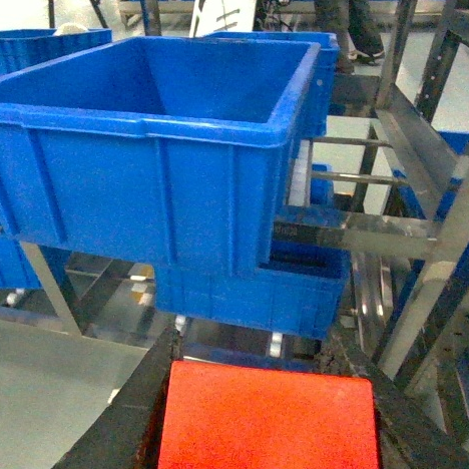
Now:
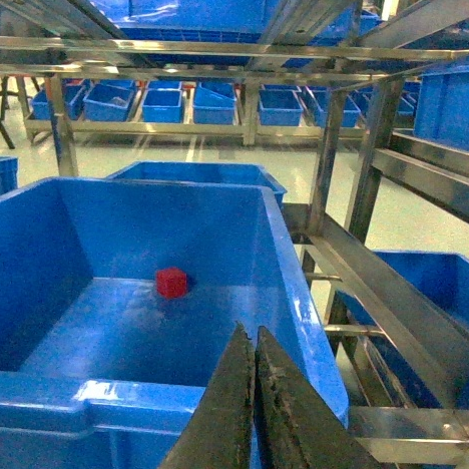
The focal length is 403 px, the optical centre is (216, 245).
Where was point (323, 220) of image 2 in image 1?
[391, 93]
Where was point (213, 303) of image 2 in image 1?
hidden
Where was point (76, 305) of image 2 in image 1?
hidden
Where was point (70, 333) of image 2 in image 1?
hidden
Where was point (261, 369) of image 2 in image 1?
on the gripper
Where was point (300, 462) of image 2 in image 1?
on the gripper
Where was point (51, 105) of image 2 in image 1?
out of view
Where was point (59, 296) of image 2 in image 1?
hidden
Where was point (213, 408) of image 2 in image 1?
on the gripper
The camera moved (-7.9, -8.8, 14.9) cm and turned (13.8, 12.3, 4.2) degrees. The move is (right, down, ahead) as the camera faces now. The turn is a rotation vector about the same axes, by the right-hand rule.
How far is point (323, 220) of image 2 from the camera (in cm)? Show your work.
In image 1: (391, 93)
Lens distortion: small
Without the rotation = (391, 93) rotated by (-13.8, -12.3, -4.2) degrees = (282, 195)
Parallax in x = 282 - 323 = -41 px
Pixels from centre = 282 - 216 = 66 px
Depth = (focal length × move right - pixels from centre × move ahead) / parallax = (403 × (-7.9) - 66 × 14.9) / (-41) = (-3183.7 - 983.4) / (-41) = -4167.1 / (-41) = 101.6 cm
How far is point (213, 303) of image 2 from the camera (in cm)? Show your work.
In image 1: hidden, so can't triangulate
Estimated depth ≈ 61.5 cm
